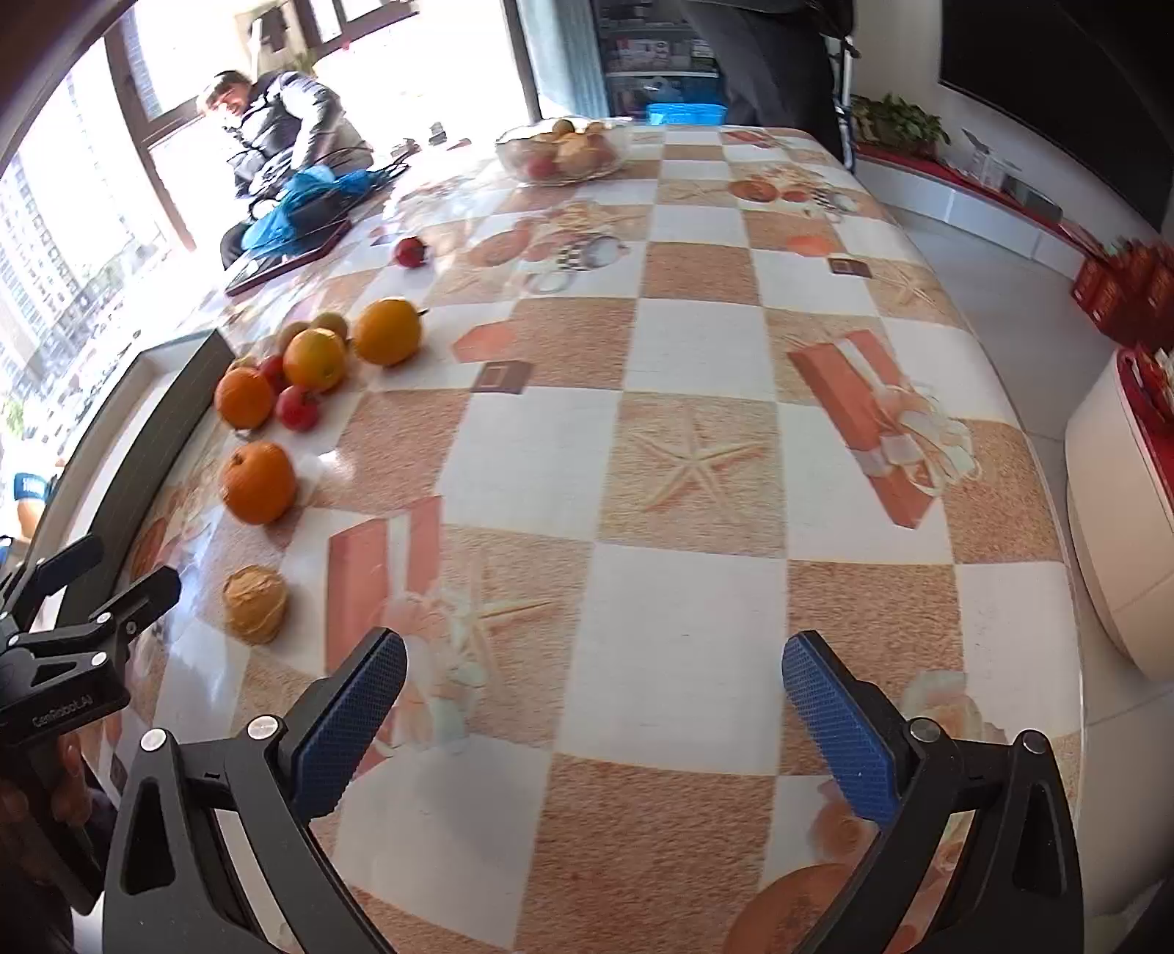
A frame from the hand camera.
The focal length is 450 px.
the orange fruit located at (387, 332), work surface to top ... 0.030 meters
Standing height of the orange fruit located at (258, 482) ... 0.030 meters
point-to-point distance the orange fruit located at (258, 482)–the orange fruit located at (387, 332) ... 0.090 meters
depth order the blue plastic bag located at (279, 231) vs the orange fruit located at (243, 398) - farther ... the blue plastic bag
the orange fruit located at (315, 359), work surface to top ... 0.030 meters
